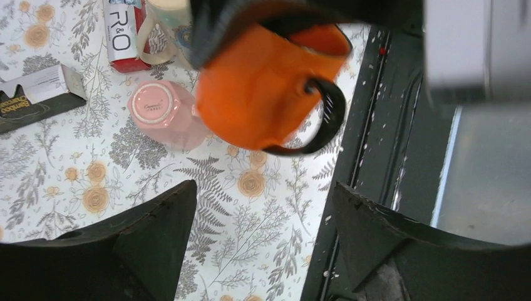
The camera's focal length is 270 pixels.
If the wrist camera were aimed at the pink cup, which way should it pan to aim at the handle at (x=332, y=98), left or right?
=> right
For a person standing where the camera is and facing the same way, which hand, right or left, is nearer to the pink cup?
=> left
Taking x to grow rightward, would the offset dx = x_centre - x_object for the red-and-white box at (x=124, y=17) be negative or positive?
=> positive
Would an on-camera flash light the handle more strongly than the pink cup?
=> yes
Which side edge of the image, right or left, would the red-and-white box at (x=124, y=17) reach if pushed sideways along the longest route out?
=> right
